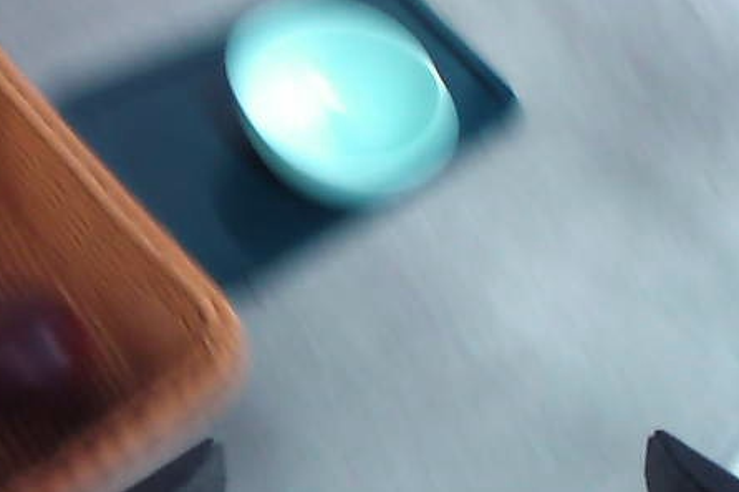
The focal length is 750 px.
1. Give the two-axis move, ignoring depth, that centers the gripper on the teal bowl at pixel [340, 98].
6.3 centimeters to the left, 1.0 centimeters up.
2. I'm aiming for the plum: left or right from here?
Left.
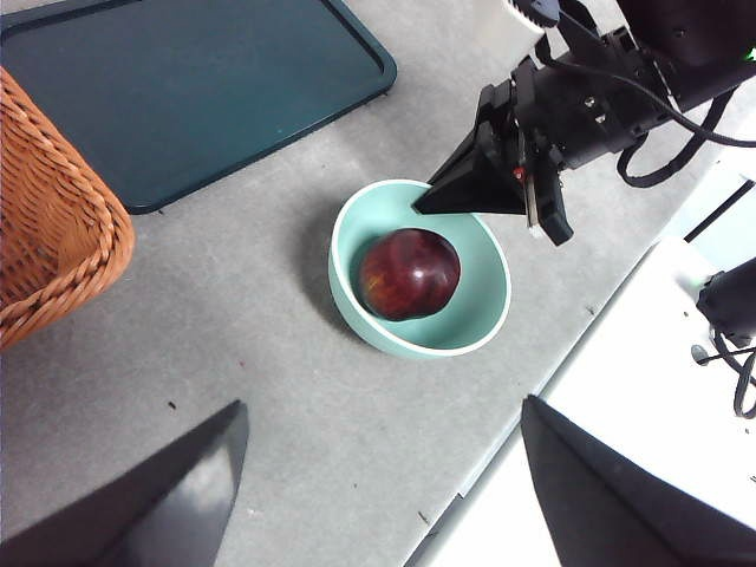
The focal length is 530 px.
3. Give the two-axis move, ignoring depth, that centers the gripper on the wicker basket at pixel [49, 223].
17.9 centimeters to the left, 0.1 centimeters up.
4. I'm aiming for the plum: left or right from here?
Right.
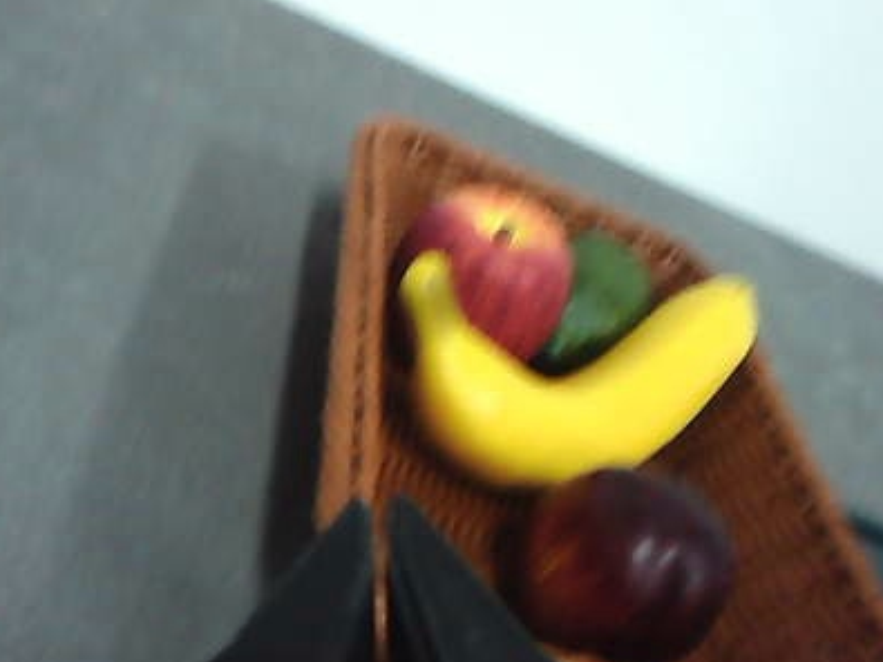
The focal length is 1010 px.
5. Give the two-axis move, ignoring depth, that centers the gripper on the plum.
7.1 centimeters to the right, 11.0 centimeters down.
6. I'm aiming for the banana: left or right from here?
Right.
